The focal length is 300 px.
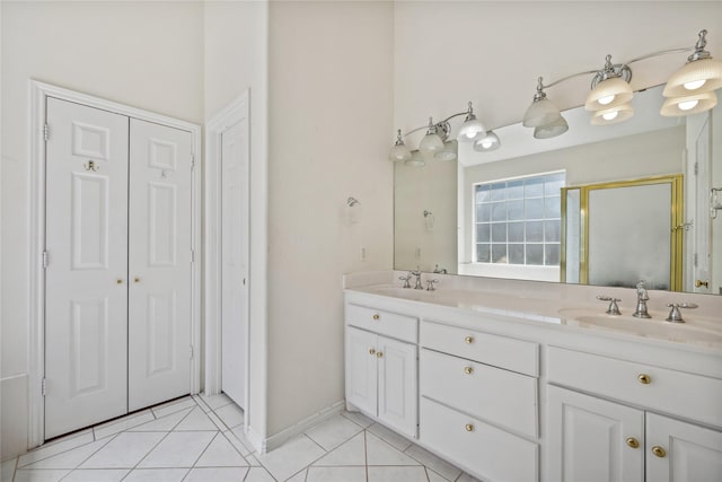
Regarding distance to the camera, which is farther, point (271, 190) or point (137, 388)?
point (137, 388)

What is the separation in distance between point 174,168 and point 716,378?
289 centimetres

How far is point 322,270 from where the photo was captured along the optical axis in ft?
6.32

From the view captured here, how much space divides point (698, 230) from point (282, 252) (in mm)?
1942

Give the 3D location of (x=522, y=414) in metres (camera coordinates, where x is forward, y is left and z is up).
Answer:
(1.22, -0.66, -0.70)

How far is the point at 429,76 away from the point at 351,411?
2420 mm

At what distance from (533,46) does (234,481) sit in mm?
2765

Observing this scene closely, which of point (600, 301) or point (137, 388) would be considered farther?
point (137, 388)

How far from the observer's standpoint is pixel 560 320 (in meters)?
1.21

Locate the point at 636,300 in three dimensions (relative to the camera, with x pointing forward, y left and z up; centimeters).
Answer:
(141, -129, -28)

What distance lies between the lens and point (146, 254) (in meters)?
2.07

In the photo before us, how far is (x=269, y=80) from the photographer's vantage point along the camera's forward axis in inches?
65.9

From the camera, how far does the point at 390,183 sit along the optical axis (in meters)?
2.43

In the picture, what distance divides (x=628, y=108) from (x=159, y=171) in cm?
278

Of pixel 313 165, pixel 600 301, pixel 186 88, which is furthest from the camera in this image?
pixel 186 88

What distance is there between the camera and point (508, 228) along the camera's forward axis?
1.85 m

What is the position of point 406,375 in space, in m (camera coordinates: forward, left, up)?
(1.63, -0.25, -0.73)

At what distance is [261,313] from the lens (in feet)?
5.50

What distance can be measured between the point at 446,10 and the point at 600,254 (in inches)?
73.7

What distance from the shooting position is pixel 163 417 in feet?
6.49

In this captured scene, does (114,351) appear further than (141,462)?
Yes

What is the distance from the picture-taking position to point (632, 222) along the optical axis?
56.3 inches

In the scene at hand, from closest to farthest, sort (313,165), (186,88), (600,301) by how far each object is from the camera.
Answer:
(600,301) < (313,165) < (186,88)
